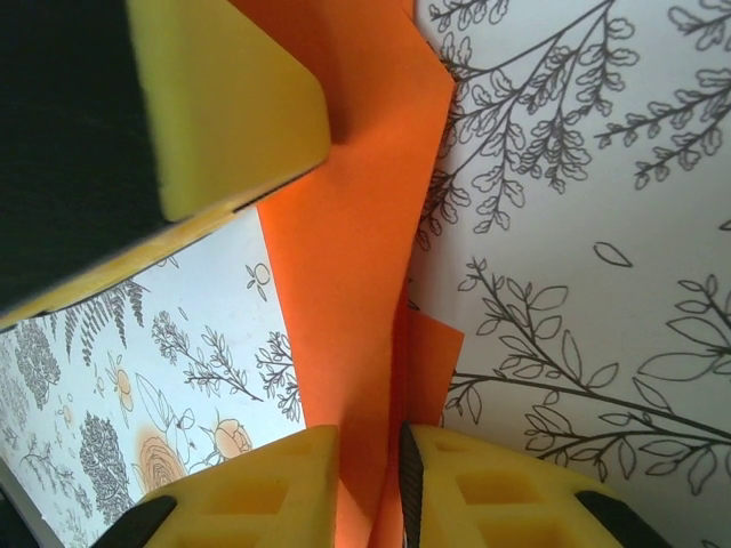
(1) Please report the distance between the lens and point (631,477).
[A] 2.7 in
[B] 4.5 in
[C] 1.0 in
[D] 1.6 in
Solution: A
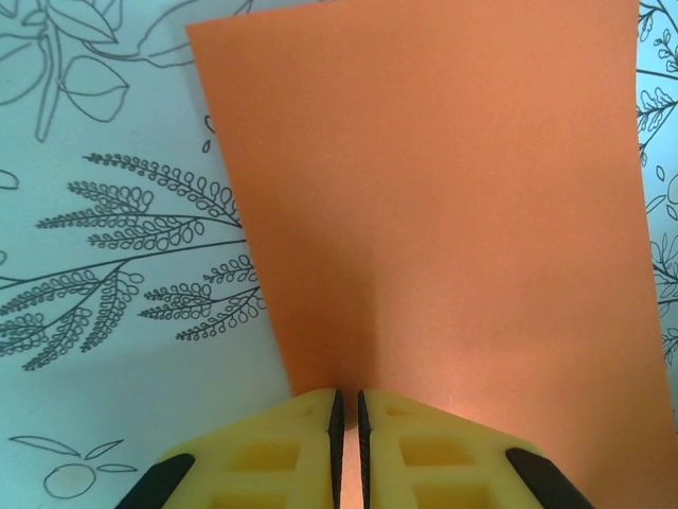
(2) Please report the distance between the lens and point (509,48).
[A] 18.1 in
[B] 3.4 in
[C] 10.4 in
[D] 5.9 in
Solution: B
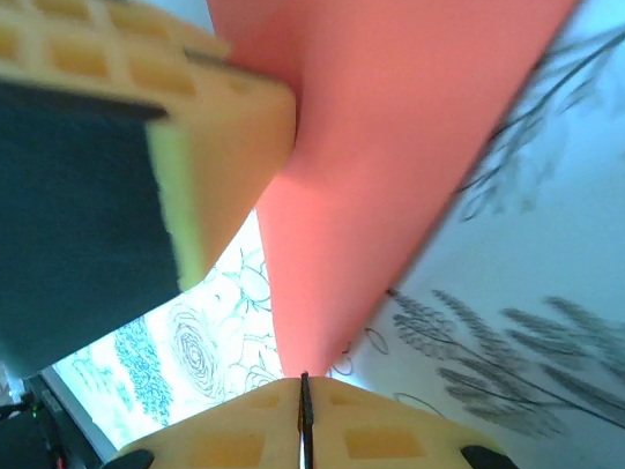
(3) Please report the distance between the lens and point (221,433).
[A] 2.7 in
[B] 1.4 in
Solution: A
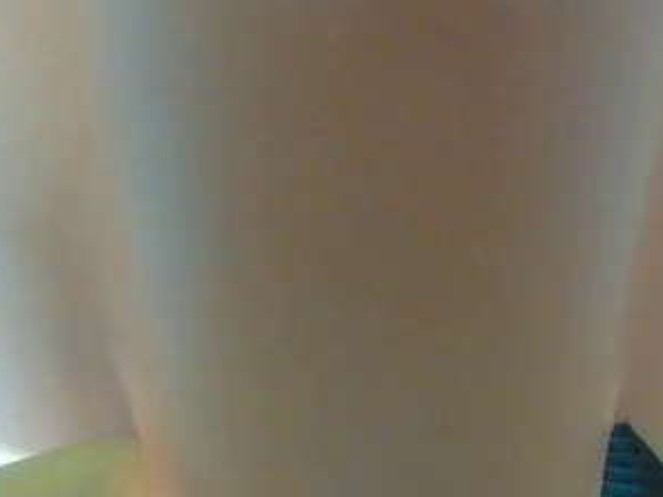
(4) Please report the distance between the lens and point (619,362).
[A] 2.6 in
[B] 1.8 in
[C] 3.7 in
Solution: C
